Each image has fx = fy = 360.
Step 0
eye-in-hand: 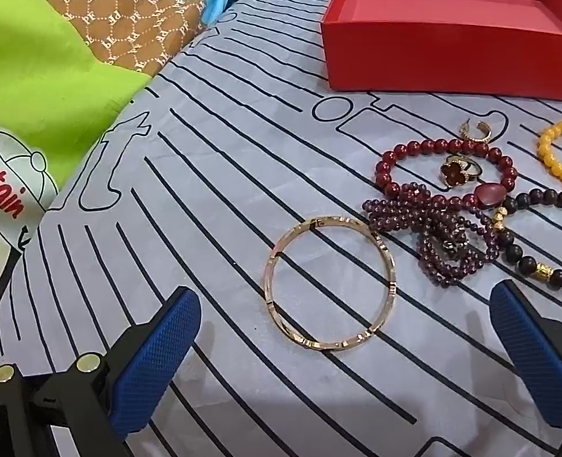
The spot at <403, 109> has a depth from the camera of 19.5 cm.
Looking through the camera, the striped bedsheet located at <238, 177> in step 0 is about 18.9 cm away.
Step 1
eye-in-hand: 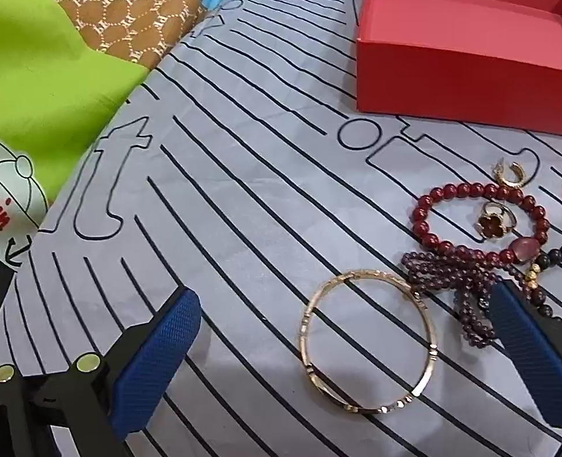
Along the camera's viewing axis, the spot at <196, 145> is 20.3 cm out.
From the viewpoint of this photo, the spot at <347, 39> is 25.0 cm away.
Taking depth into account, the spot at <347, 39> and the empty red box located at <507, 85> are 14.3 cm apart.
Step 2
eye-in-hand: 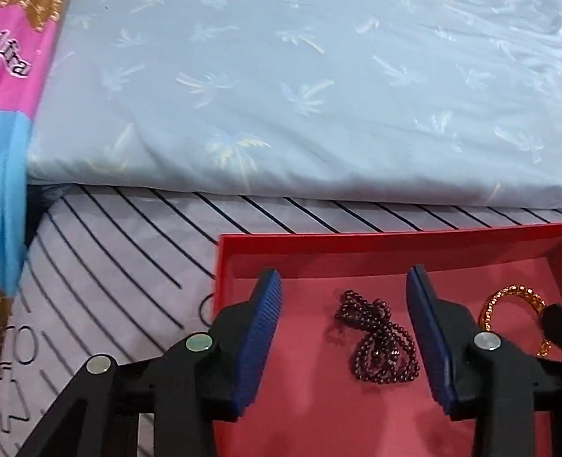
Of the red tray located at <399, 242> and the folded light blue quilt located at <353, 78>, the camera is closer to the red tray.
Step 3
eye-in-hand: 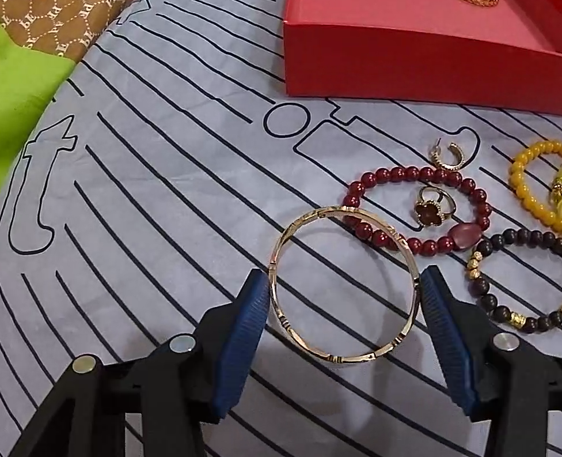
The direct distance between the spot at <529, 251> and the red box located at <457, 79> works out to 10.1 cm.
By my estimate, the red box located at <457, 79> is 16.4 cm from the camera.
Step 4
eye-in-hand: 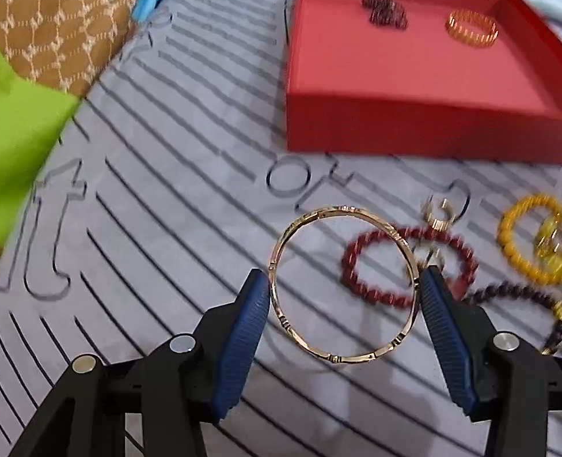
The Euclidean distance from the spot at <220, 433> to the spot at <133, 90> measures 23.5 cm.
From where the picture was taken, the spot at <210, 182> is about 20.2 cm away.
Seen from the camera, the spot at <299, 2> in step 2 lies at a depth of 33.7 cm.
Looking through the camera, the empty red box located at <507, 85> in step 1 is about 15.1 cm away.
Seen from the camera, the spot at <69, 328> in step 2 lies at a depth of 19.1 cm.
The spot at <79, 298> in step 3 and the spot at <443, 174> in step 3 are 18.6 cm apart.
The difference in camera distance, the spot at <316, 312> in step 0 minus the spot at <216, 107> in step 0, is -9.9 cm.
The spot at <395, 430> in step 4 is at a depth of 13.6 cm.
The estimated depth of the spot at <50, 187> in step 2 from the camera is 23.7 cm.
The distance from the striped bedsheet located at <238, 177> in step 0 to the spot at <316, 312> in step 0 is 8.8 cm.
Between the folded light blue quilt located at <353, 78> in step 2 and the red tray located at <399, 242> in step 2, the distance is 15.3 cm.
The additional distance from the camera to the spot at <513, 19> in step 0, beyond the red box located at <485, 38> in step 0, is 9.2 cm.
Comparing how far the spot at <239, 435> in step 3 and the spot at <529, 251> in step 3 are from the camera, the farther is the spot at <529, 251> in step 3.
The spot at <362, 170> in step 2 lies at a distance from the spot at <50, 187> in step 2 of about 23.6 cm.
